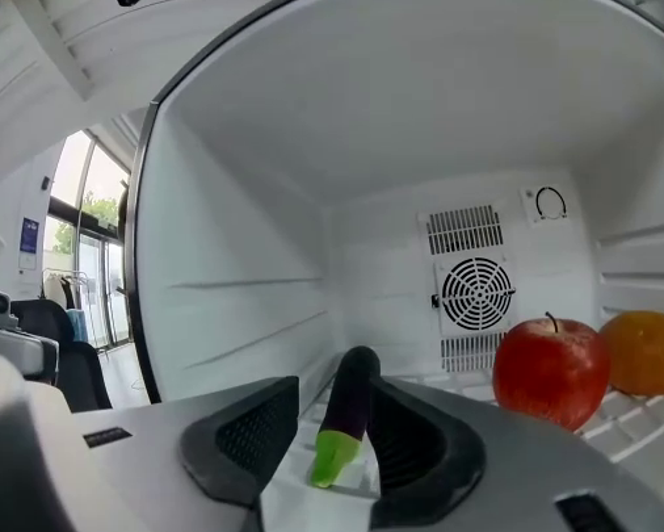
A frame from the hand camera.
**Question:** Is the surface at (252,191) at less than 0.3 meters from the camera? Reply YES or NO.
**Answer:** YES

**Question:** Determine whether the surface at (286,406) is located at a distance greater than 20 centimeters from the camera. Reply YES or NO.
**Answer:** NO

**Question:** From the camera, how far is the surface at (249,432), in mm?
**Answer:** 59 millimeters

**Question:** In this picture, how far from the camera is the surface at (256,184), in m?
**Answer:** 0.147 meters

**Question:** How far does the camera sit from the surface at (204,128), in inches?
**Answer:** 3.7 inches

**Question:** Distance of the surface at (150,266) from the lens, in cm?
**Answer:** 7.1 centimeters

